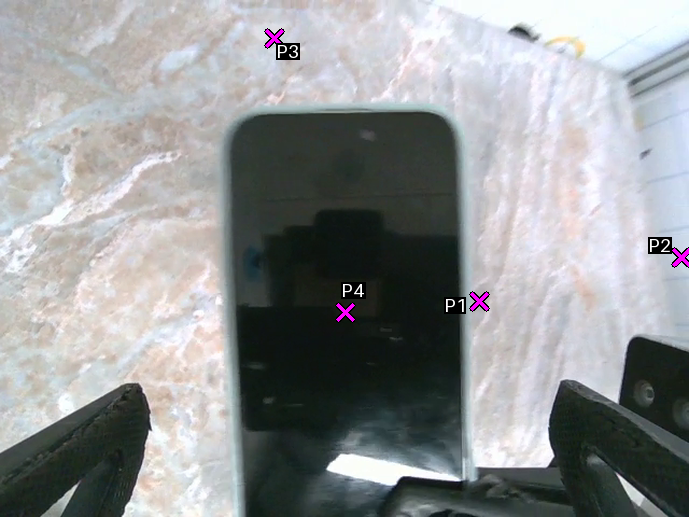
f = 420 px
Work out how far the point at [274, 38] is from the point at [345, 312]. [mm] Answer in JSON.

{"result_mm": 286}

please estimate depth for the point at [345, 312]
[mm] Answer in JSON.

{"result_mm": 128}

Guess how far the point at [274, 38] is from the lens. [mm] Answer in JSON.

{"result_mm": 333}

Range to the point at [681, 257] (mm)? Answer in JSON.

{"result_mm": 595}

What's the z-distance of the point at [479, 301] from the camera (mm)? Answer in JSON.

{"result_mm": 390}

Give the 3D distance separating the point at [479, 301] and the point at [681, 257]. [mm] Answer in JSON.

{"result_mm": 413}

